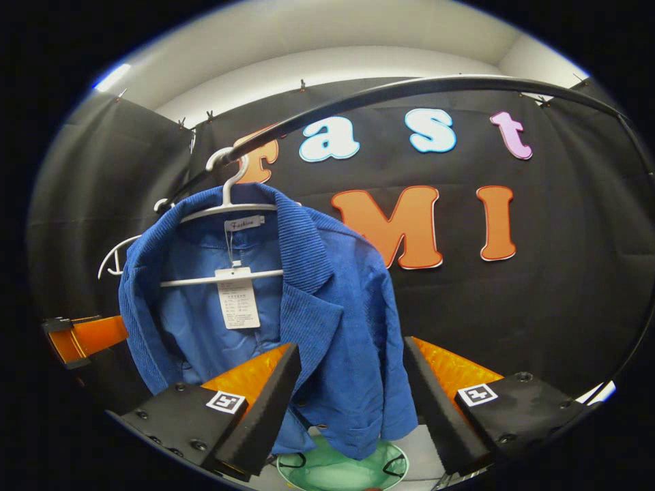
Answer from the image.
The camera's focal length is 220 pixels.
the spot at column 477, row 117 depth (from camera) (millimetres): 632
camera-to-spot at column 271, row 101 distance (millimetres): 818
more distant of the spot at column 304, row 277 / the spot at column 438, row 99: spot at column 438, row 99
